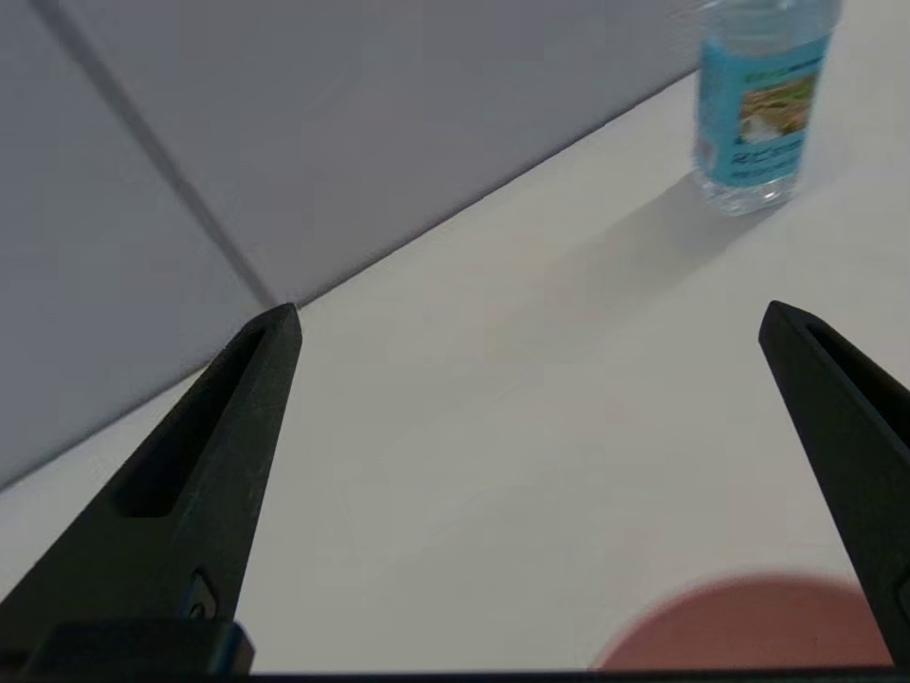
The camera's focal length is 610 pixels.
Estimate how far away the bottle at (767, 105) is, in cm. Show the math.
Actual span ≈ 6.0 cm
Edges: (697, 98), (810, 110)
Apparent span = √((810 − 697)² + (110 − 98)²) = 114 px
Depth = focal length × actual span / apparent span = 610 × 6.0 / 114 = 32.1 cm
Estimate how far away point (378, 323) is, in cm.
38.9
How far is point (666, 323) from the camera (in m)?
0.345
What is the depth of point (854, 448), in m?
0.090
